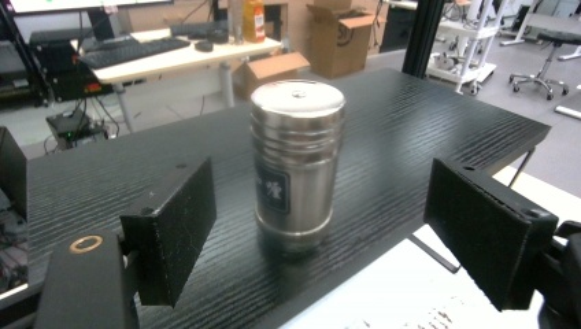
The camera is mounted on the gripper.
the cylinder located at [298, 119] distance from viewpoint: 4 in
the cylinder located at [298, 119] longest visible dimension: 3 in
